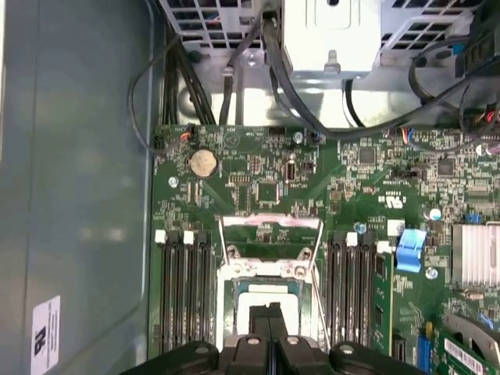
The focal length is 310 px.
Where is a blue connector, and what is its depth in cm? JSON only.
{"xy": [412, 241], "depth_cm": 22.3}
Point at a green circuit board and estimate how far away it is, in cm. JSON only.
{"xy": [233, 172], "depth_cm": 23.6}
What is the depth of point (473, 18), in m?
0.185
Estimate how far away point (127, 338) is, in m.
0.208
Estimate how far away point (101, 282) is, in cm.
17.1
